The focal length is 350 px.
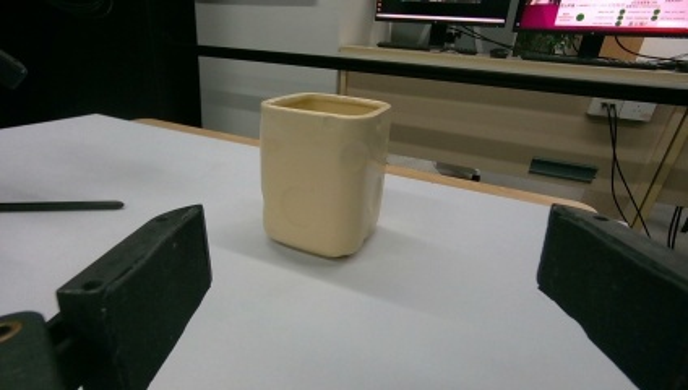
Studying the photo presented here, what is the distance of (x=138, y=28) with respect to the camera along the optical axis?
1.372m

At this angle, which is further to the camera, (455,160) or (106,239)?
(455,160)

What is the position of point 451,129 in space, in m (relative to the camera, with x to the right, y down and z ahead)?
(0.424, -0.256, 1.377)

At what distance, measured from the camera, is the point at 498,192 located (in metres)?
0.445

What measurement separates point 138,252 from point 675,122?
4.873 feet

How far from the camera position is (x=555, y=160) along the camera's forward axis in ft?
4.148

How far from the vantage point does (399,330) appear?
20.4 centimetres

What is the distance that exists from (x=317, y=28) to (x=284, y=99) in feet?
4.256

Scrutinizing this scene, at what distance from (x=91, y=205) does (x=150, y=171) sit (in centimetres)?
9.8

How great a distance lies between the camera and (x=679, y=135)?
108.1 cm

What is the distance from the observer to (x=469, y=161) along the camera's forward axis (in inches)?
55.14

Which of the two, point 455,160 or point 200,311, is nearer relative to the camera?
point 200,311

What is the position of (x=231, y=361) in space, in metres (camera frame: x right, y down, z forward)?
(-0.057, 0.084, 0.178)

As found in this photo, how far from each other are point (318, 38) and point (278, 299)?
1392mm

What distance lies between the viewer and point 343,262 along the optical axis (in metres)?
0.264

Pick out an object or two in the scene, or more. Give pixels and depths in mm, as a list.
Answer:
- cup [323, 174]: 232 mm

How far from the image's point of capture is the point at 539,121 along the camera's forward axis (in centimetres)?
124.0

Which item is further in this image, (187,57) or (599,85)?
(187,57)
